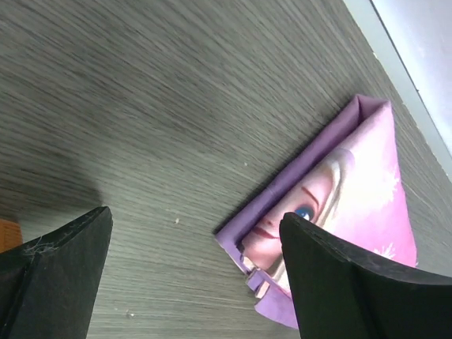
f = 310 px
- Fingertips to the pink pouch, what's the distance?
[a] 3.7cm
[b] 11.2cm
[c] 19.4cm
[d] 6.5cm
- b
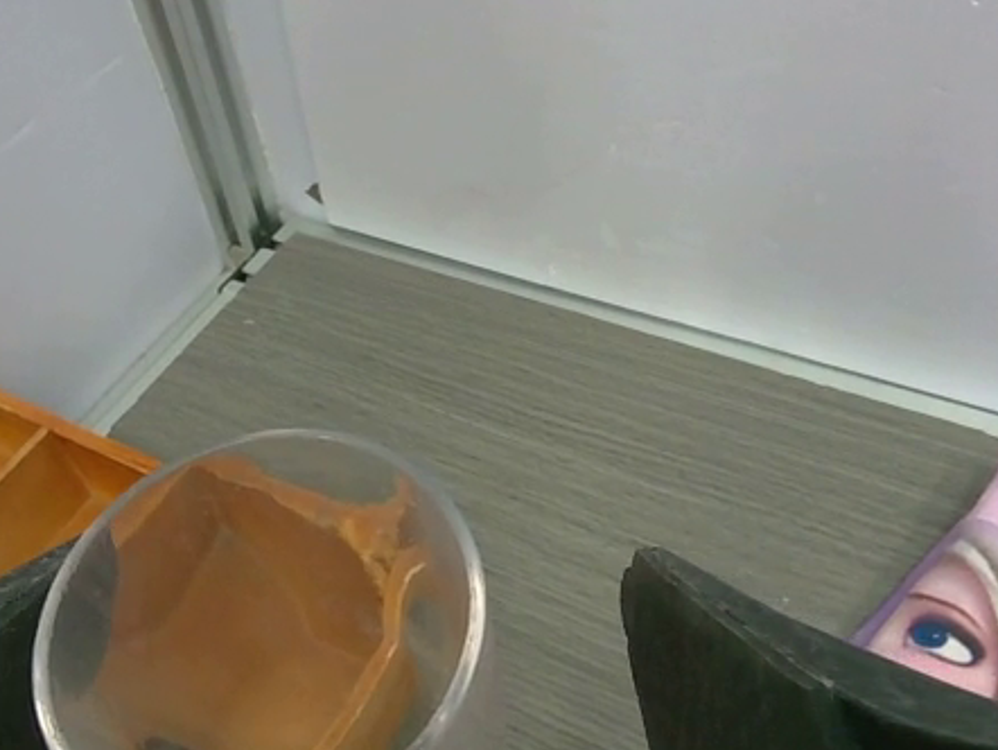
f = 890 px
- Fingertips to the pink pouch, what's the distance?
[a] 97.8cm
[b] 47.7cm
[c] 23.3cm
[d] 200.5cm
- c
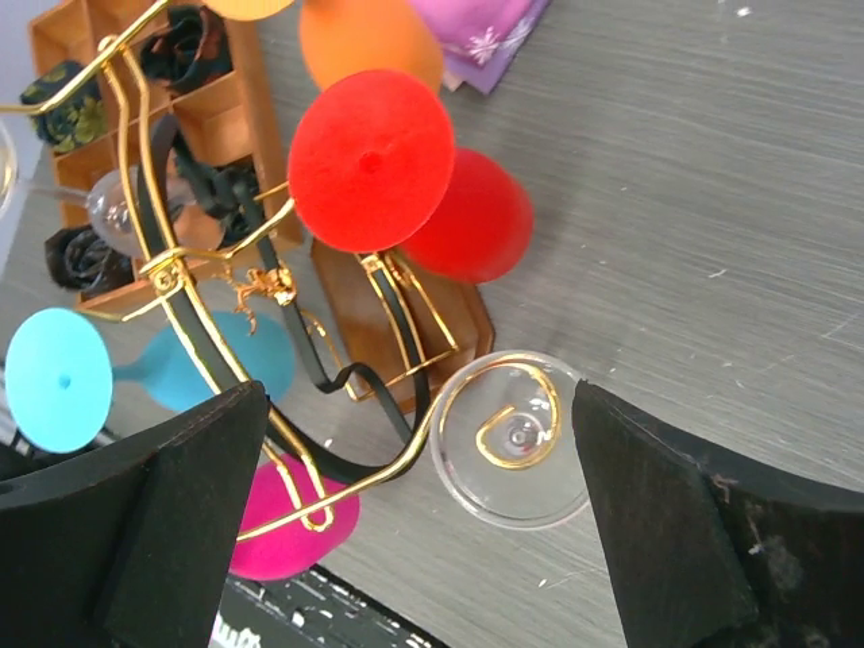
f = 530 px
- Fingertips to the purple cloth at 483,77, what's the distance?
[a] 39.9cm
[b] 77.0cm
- a
